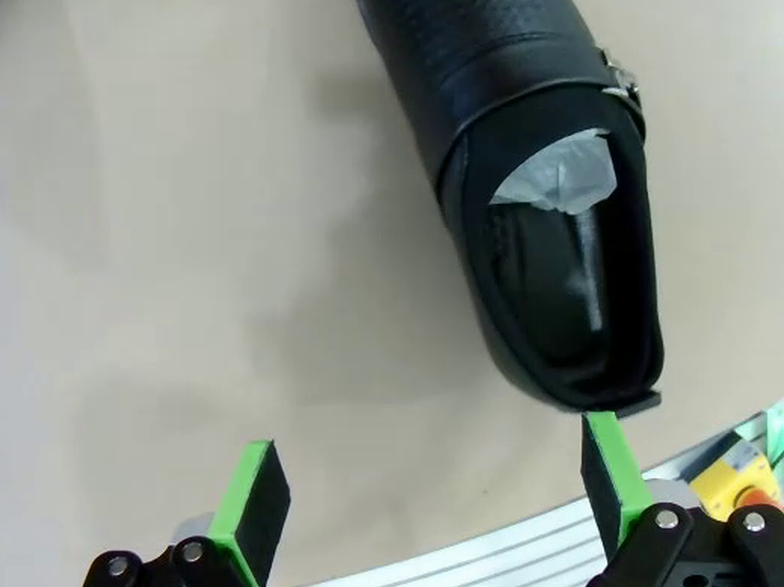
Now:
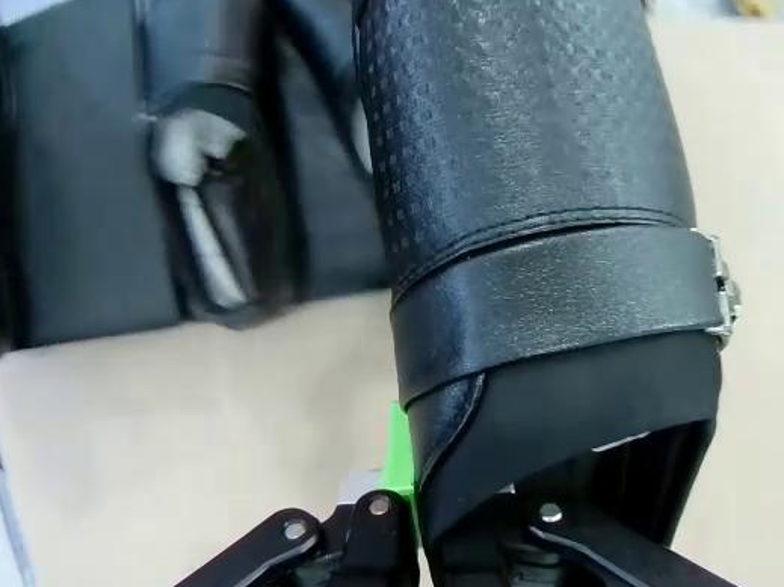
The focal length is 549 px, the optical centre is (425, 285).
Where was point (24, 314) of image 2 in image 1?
out of view
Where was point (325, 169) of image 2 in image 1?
out of view
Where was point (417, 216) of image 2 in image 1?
moved
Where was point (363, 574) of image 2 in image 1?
on the gripper
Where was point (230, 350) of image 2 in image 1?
out of view
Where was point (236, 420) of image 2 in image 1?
out of view
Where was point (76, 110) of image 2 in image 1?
out of view
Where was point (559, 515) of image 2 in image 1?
on the gripper
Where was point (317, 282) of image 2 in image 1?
out of view
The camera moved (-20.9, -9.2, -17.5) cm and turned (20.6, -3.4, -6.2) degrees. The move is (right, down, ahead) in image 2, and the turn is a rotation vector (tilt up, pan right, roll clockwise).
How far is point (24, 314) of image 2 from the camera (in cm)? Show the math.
In image 1: out of view, so can't triangulate
Estimated depth ≈ 33.7 cm
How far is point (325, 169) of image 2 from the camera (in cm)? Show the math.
In image 1: out of view, so can't triangulate
Estimated depth ≈ 35.1 cm
